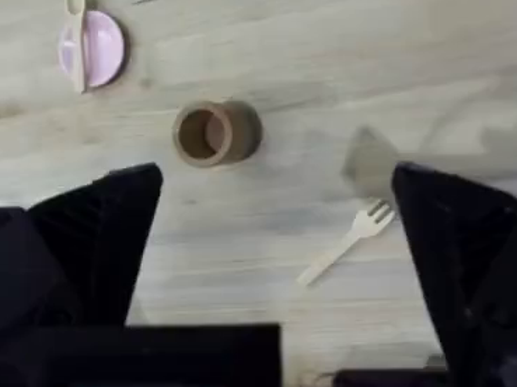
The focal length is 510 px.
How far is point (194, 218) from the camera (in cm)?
51.5
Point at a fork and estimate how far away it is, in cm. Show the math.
Pixel: (373, 218)
Opposite edges: (308, 266), (390, 207)
Apparent span = √((390 − 308)² + (266 − 207)²) = 101 px
Real span ≈ 9.5 cm
Depth = focal length × real span / apparent span = 510 × 9.5 / 101 = 48.0 cm
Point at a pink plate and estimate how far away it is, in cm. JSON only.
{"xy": [105, 42], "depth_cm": 53.7}
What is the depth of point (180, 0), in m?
0.516
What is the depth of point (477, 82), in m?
0.432
